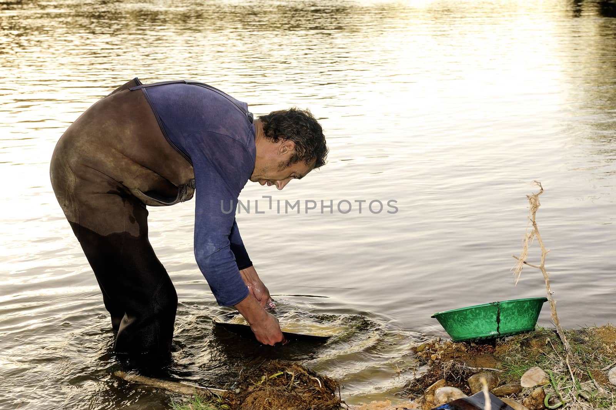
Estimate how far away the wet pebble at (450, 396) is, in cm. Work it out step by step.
Opposite edges: (434, 404), (465, 394)
Real size ≈ 17.1 cm
Size in the image = √((465 − 434)² + (404 − 394)²) = 33 px
Focal length ≈ 630 px
Distance from the camera = focal length × real size ÷ size in the image = 630 × 17.1 ÷ 33 = 326.5 cm
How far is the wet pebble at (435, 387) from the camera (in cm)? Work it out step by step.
Opposite edges: (424, 395), (445, 380)
Real size ≈ 14.6 cm
Size in the image = √((445 − 424)² + (395 − 380)²) = 26 px
Distance from the camera = focal length × real size ÷ size in the image = 630 × 14.6 ÷ 26 = 353.8 cm
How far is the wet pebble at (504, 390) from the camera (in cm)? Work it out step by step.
Opposite edges: (491, 393), (521, 385)
Real size ≈ 16.4 cm
Size in the image = √((521 − 491)² + (393 − 385)²) = 31 px
Distance from the camera = focal length × real size ÷ size in the image = 630 × 16.4 ÷ 31 = 333.3 cm
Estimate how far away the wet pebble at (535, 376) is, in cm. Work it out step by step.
Opposite edges: (520, 379), (549, 379)
Real size ≈ 15.4 cm
Size in the image = 549 − 520 = 29 px
Distance from the camera = focal length × real size ÷ size in the image = 630 × 15.4 ÷ 29 = 334.6 cm
